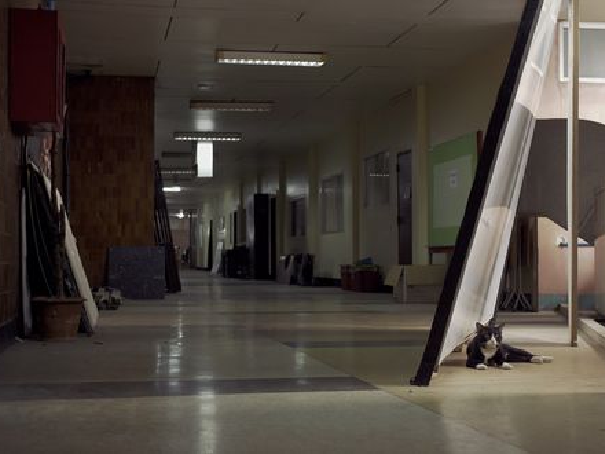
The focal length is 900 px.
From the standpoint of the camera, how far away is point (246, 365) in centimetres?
479

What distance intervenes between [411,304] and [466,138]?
2118 millimetres

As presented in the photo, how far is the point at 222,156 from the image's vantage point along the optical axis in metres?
21.6

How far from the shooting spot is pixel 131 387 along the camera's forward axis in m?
4.02

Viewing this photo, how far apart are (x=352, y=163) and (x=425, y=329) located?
363 inches

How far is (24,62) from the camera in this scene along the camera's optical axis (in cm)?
571

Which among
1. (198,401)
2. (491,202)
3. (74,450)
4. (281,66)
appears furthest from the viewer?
(281,66)

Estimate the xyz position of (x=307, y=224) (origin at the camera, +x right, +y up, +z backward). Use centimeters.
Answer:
(11, 5, -1999)

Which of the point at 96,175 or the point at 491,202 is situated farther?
the point at 96,175

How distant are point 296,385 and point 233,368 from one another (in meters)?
0.76

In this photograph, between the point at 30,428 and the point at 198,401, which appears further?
the point at 198,401

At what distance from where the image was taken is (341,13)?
888 centimetres

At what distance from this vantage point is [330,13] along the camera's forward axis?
29.1ft

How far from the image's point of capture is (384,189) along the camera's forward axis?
47.5 feet

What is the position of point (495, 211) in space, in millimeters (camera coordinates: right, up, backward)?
(975, 80, -4516)

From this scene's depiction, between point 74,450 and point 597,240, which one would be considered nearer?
point 74,450

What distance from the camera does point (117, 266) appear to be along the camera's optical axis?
11508 mm

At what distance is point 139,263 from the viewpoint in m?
11.6

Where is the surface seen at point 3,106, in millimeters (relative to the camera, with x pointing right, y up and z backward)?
(-1751, 705, -5312)

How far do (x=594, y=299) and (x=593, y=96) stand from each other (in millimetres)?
2123

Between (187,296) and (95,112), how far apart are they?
2.97 m

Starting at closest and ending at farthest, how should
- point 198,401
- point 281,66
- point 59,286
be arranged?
point 198,401, point 59,286, point 281,66

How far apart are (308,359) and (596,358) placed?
167cm
